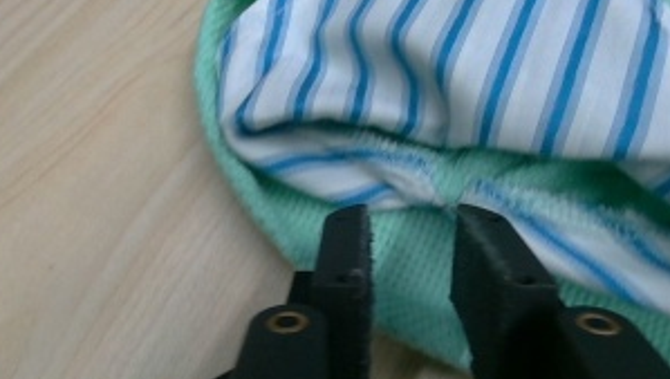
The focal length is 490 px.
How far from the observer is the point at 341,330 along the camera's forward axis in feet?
0.24

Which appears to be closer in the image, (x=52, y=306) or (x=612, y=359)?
(x=612, y=359)

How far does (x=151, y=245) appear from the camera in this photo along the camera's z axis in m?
0.13

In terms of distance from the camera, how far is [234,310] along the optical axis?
121mm

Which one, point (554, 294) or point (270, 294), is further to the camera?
point (270, 294)

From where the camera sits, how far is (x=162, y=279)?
125mm

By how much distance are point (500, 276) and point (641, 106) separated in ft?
0.18

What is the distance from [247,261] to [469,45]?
0.07 meters

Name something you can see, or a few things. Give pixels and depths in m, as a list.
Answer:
- striped hem (478, 70): 0.108 m
- green cloth (388, 283): 0.101 m

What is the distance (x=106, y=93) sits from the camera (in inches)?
5.88

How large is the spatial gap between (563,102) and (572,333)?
56 mm

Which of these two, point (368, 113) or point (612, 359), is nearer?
point (612, 359)

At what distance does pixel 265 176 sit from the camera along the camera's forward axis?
132 millimetres

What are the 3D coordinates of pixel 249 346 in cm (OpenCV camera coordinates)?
(-1.1, 2.1, 6.5)

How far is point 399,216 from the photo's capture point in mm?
117

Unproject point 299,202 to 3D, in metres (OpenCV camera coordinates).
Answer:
(-0.009, 0.004, 0.130)

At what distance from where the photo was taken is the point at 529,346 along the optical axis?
7.0cm

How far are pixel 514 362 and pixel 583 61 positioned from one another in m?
0.07
